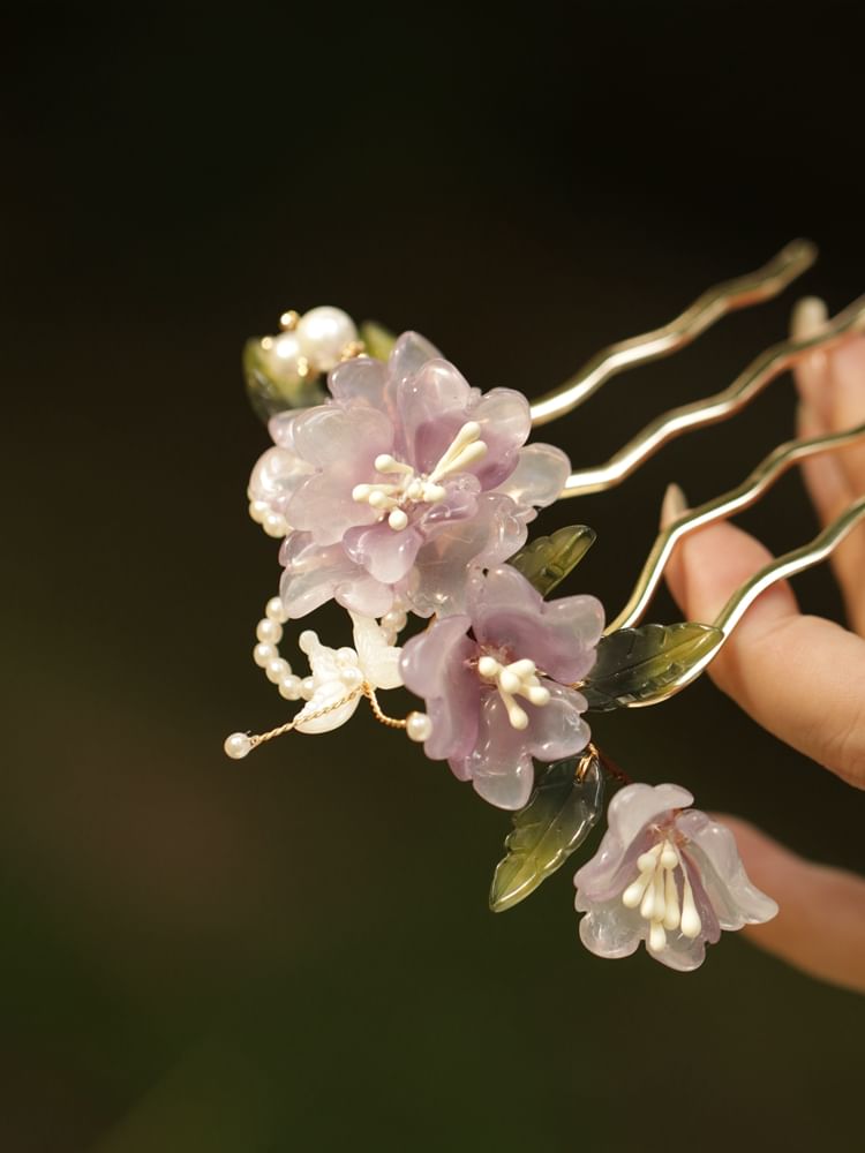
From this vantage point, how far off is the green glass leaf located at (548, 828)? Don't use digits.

nine inches

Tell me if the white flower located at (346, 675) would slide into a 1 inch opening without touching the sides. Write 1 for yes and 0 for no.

1

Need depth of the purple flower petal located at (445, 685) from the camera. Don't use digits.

eight inches

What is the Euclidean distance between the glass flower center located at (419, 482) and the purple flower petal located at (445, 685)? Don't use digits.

one inch

